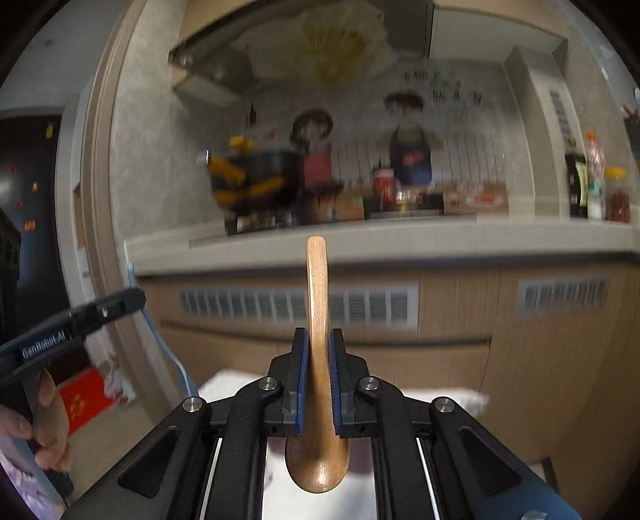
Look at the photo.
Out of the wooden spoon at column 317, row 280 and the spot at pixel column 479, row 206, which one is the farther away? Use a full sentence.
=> Out of the wooden spoon at column 317, row 280 and the spot at pixel column 479, row 206, the one further from the camera is the spot at pixel column 479, row 206.
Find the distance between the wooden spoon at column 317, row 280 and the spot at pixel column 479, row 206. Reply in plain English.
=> Straight-line distance, the wooden spoon at column 317, row 280 to the spot at pixel column 479, row 206: 91.5cm.
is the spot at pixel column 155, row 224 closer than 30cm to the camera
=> No.
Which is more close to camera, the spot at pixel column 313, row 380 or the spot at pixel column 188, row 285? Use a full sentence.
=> The nearer to the camera, of the spot at pixel column 313, row 380 and the spot at pixel column 188, row 285, is the spot at pixel column 313, row 380.
